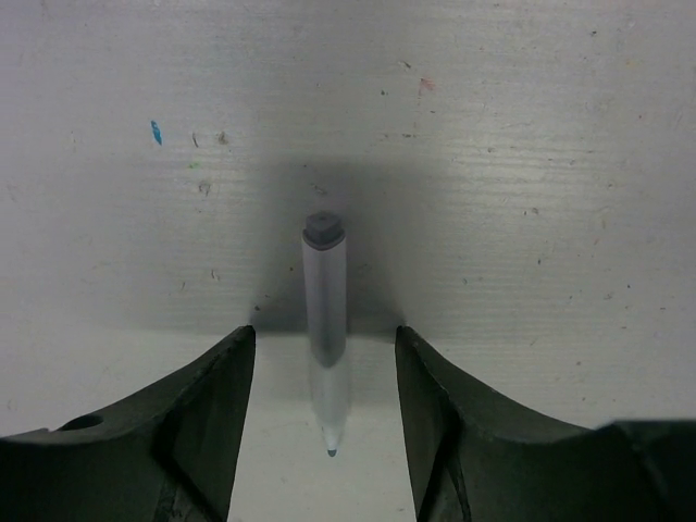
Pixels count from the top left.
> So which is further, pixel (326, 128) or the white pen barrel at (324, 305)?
The white pen barrel at (324, 305), by depth.
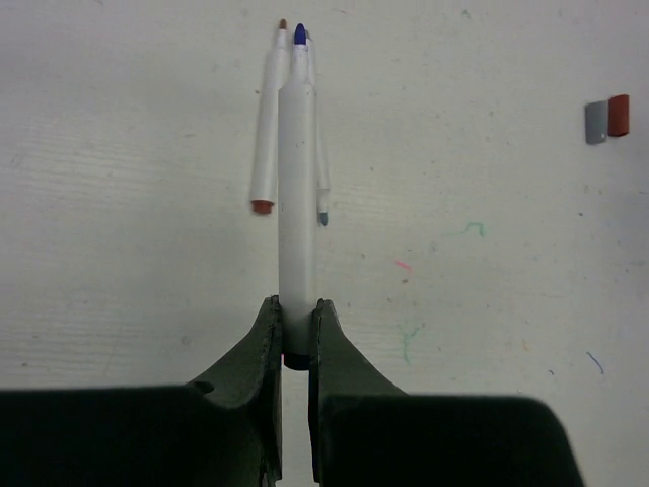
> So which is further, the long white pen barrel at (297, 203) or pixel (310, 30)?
Pixel (310, 30), by depth.
